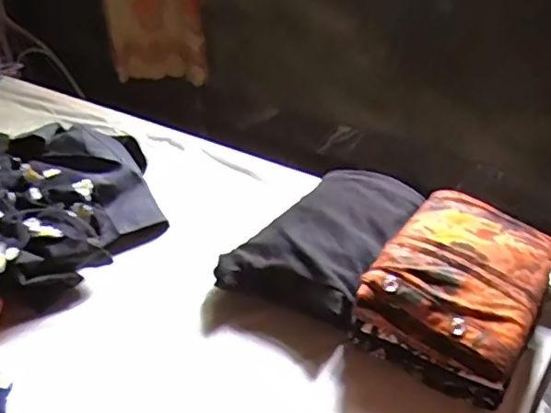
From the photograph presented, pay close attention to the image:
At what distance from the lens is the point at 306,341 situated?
0.62 meters

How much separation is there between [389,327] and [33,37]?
235.0 cm

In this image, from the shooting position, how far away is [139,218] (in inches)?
29.57

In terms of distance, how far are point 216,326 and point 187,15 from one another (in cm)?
185.0

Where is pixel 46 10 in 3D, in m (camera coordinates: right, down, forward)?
(-0.940, -0.803, 2.331)

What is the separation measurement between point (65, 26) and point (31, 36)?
0.17m

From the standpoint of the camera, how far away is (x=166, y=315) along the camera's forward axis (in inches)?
25.52

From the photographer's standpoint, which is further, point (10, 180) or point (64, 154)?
point (64, 154)

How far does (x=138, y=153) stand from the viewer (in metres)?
0.89

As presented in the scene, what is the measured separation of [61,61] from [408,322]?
2.37 metres

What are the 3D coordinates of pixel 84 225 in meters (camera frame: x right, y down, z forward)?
(-0.238, 0.023, 0.706)

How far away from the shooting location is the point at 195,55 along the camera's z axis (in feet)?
7.68

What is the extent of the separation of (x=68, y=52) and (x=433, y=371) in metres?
2.33

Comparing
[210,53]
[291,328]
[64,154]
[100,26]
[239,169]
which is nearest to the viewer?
[291,328]

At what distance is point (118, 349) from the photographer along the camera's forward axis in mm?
612

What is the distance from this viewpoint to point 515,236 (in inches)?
26.23

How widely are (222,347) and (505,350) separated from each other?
0.28 metres

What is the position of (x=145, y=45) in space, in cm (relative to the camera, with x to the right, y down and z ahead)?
(-53.7, -66.2, 233.9)

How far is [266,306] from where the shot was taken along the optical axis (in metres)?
0.63

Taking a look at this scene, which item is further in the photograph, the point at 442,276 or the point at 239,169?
the point at 239,169

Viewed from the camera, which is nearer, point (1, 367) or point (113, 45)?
point (1, 367)

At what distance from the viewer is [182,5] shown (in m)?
2.20

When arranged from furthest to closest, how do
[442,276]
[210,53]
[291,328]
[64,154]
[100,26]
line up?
1. [210,53]
2. [100,26]
3. [64,154]
4. [291,328]
5. [442,276]
